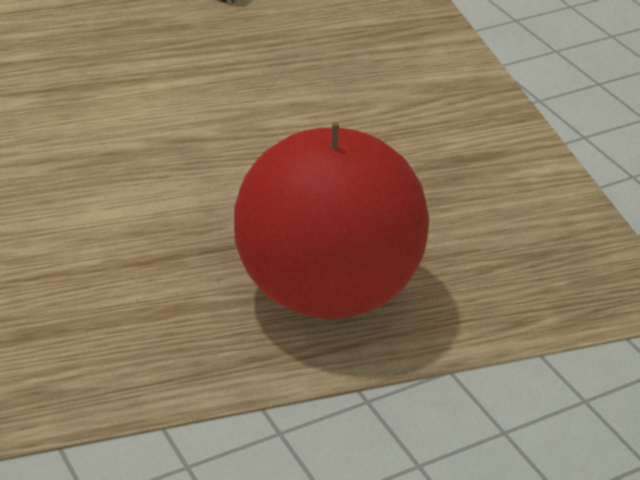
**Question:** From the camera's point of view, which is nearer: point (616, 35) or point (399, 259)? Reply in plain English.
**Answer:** That would be point (399, 259).

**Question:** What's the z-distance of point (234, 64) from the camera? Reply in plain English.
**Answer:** Its depth is about 68.9 cm.

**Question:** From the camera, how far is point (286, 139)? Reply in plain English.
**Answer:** I'd estimate 52.5 cm.

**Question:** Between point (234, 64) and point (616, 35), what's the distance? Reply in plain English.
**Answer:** Just about 19.7 cm.

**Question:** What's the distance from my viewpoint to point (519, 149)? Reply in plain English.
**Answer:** Its depth is about 63.7 cm.

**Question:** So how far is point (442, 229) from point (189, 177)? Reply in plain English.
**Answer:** Estimated: 11.2 cm.

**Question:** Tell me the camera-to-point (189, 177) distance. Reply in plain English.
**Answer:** Roughly 61.2 cm.

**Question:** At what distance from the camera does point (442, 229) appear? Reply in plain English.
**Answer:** About 58.8 cm.

